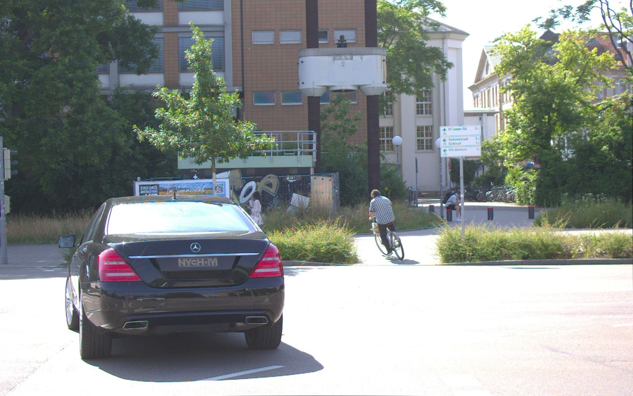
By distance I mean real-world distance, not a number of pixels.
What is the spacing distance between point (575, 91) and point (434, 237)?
3125cm

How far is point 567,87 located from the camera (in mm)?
63425

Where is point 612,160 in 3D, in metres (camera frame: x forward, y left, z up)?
(58.09, -15.31, 1.71)

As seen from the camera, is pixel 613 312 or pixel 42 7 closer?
pixel 613 312

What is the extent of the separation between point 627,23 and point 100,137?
102 ft

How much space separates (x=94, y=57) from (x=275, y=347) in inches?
1297

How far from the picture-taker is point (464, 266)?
27.1 metres

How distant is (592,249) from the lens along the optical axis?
91.6 feet

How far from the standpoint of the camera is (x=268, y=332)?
9632 mm

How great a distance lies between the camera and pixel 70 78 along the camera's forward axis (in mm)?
40168

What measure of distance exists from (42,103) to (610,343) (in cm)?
3208

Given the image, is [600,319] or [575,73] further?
[575,73]

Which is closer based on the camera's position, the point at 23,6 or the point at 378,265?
the point at 378,265

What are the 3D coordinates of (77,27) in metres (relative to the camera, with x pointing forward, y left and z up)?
(41.03, 8.61, 6.01)

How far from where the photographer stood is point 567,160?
6182 centimetres

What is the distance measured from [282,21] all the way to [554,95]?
16.5 metres

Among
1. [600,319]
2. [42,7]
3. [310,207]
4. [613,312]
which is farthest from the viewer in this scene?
[42,7]

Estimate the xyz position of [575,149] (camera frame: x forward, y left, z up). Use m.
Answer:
(66.89, -15.46, 2.58)

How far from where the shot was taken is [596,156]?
2321 inches

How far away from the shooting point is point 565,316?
14.0 meters

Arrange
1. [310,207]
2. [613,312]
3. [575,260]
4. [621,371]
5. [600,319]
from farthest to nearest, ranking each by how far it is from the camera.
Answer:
[310,207] > [575,260] > [613,312] > [600,319] > [621,371]

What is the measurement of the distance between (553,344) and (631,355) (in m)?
1.09

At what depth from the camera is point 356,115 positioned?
67.2m
